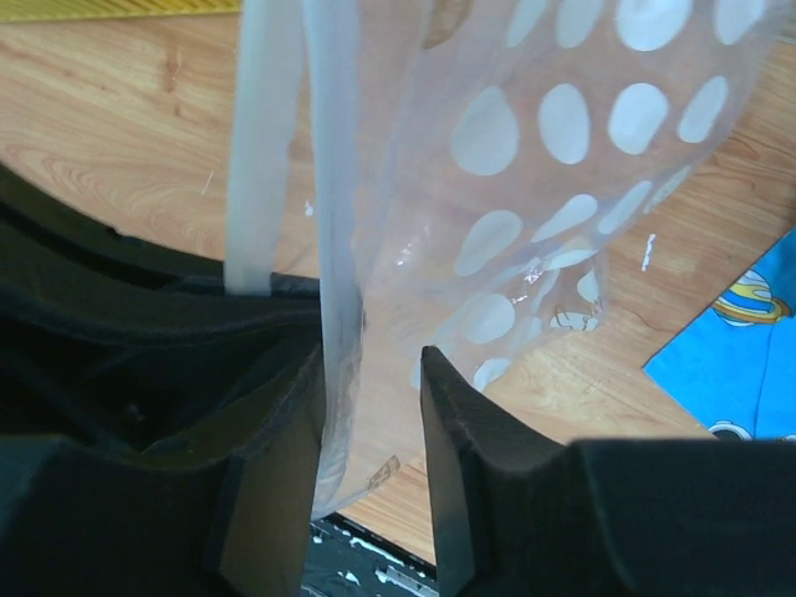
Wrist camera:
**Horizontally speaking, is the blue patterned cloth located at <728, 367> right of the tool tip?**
Yes

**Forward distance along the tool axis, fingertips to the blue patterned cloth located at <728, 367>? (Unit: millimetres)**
94

